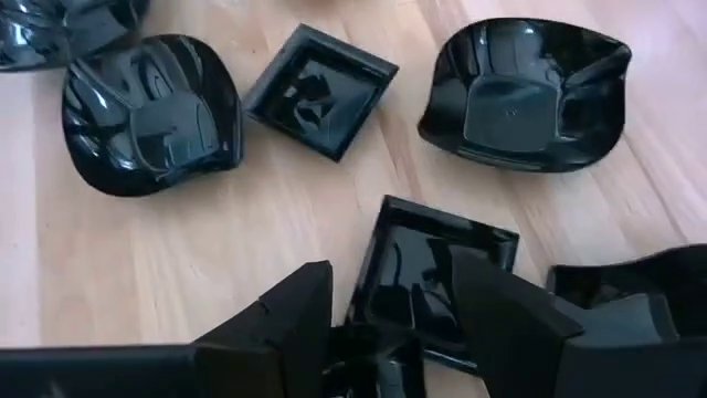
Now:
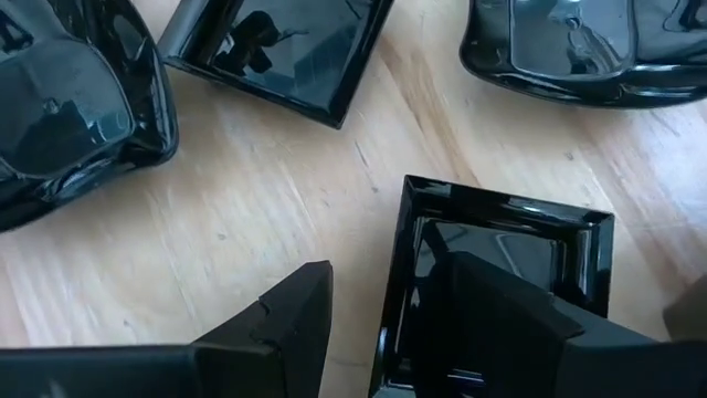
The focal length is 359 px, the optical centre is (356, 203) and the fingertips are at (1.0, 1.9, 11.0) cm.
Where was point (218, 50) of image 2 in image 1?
[274, 108]
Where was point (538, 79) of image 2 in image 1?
[481, 148]
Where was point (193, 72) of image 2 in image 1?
[258, 120]
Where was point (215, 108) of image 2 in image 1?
[267, 143]
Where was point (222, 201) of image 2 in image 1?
[261, 201]
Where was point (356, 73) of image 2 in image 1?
[355, 132]
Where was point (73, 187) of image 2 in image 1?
[178, 178]
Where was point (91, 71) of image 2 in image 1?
[200, 113]
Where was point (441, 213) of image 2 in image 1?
[406, 223]
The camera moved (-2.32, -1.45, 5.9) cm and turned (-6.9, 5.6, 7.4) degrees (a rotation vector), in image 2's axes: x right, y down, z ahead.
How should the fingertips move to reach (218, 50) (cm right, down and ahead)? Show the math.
Match in image 1: (274, 108)
Lens distortion: small, but the point shifts too little to triangulate reliably
Estimated depth: about 11.1 cm
Right of the camera = (x - centre x) * depth / focal length = (218 - 356) * 11.1 / 359 = -4.3 cm
Down from the camera = (y - centre y) * depth / focal length = (50 - 203) * 11.1 / 359 = -4.7 cm
Offset = (right, down, depth) - fingertips = (-4.3, -4.7, 11.1) - (1.0, 1.9, 11.0) = (-5.3, -6.6, 0.1) cm
Between the fingers? no
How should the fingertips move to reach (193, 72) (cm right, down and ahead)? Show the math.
Match in image 1: (258, 120)
Lens distortion: small, but the point shifts too little to triangulate reliably
Estimated depth: about 11.0 cm
Right of the camera = (x - centre x) * depth / focal length = (193 - 356) * 11.0 / 359 = -5.0 cm
Down from the camera = (y - centre y) * depth / focal length = (72 - 203) * 11.0 / 359 = -4.0 cm
Offset = (right, down, depth) - fingertips = (-5.0, -4.0, 11.0) - (1.0, 1.9, 11.0) = (-6.0, -5.9, 0.0) cm
Between the fingers? no
